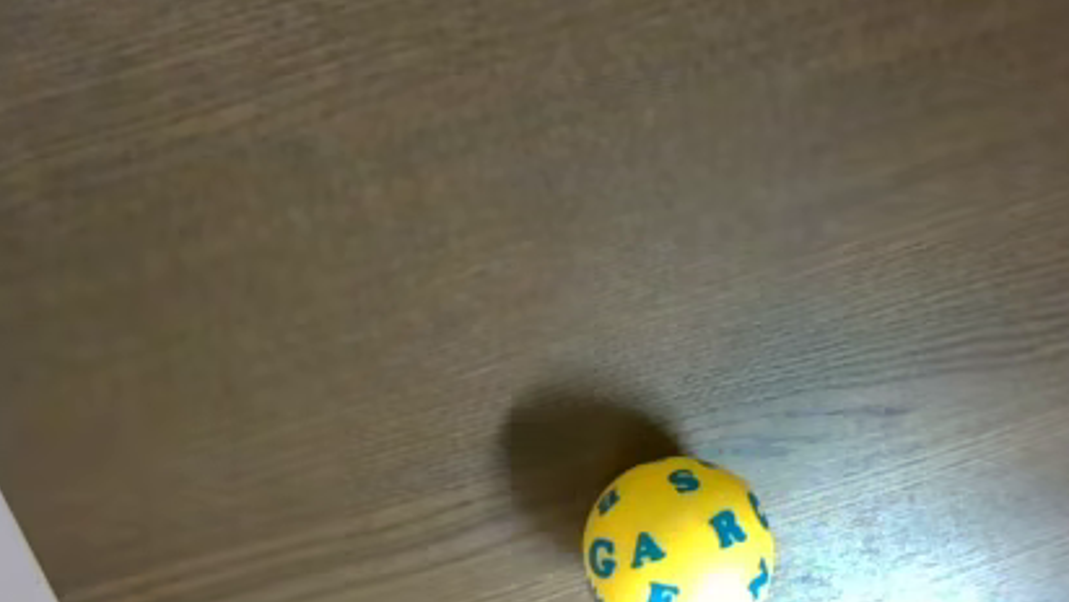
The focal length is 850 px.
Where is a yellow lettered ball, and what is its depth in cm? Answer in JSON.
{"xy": [681, 553], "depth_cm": 26.5}
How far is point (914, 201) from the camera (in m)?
0.319
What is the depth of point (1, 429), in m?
0.297
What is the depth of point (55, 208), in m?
0.288
